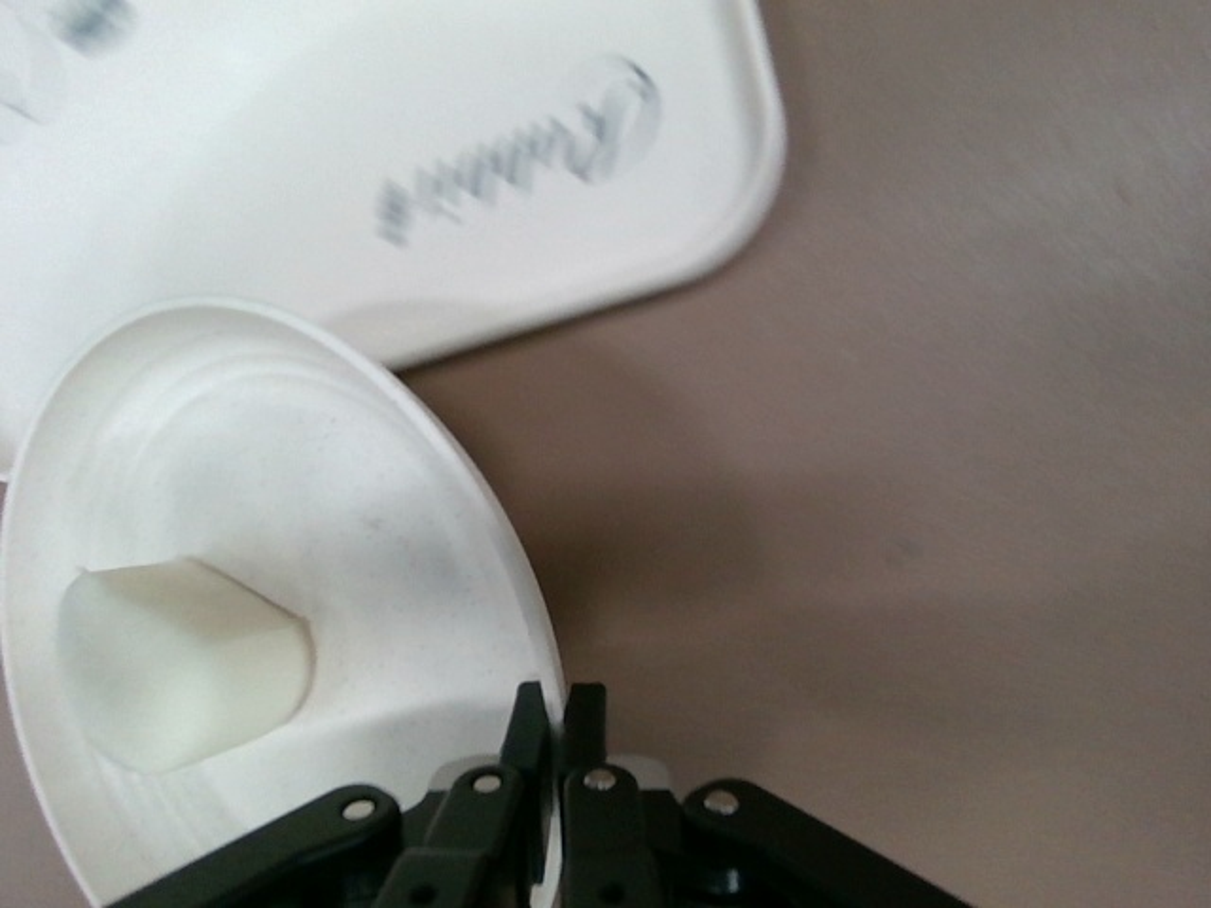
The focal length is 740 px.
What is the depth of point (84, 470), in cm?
20.4
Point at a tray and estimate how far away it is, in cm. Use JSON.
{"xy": [377, 171], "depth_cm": 21.3}
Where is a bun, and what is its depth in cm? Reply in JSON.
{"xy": [182, 663], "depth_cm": 17.9}
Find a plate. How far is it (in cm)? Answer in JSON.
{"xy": [377, 511], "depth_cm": 18.3}
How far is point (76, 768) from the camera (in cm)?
21.1
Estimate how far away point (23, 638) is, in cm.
20.9
